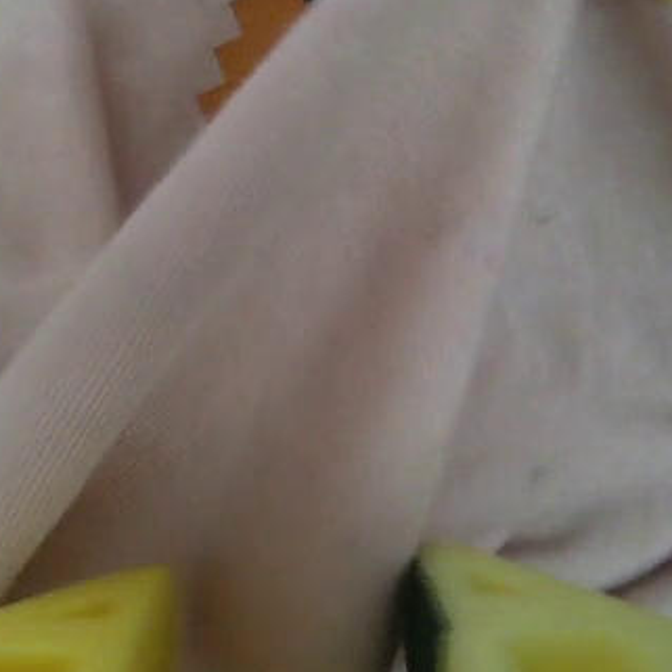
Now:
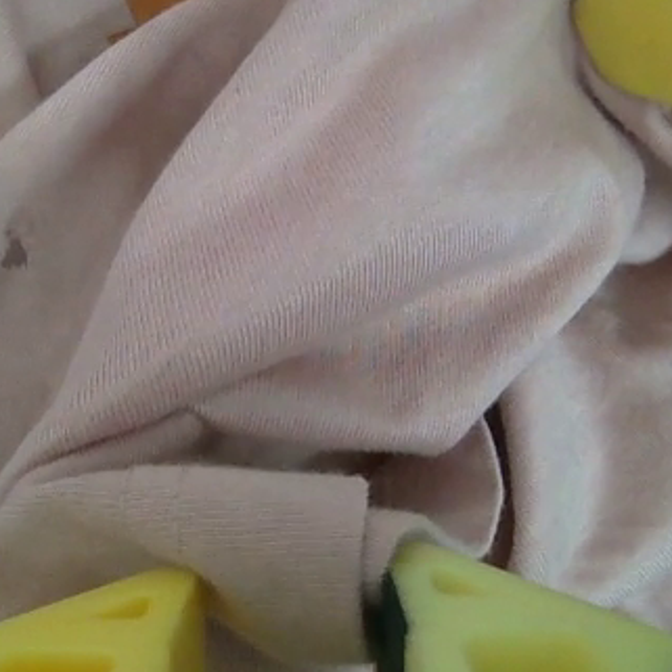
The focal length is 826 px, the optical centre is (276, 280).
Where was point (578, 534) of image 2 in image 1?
out of view
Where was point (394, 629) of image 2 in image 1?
on the gripper
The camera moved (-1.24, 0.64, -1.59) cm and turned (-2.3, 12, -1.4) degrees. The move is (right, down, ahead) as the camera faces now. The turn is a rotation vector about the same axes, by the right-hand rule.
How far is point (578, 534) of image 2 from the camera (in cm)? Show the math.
Same point in image 1: out of view, so can't triangulate
Depth ≈ 12.8 cm
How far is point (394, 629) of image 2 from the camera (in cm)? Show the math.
Same point in image 1: it moves with the camera, so can't triangulate
Depth ≈ 7.5 cm
